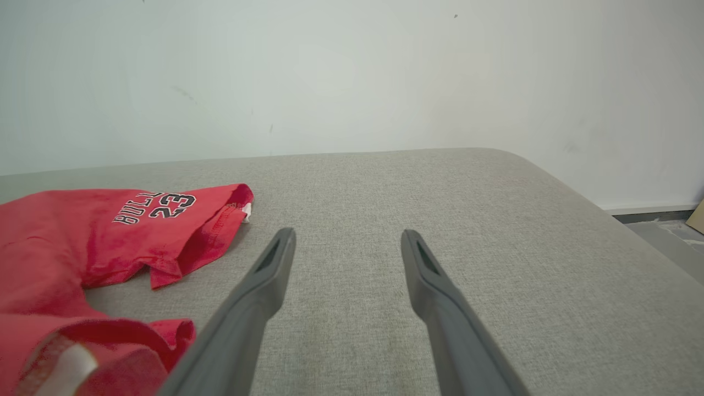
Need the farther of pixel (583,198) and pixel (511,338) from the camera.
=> pixel (583,198)
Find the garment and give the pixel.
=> (137,225)
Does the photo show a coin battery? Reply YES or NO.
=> NO
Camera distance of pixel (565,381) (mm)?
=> 147 mm
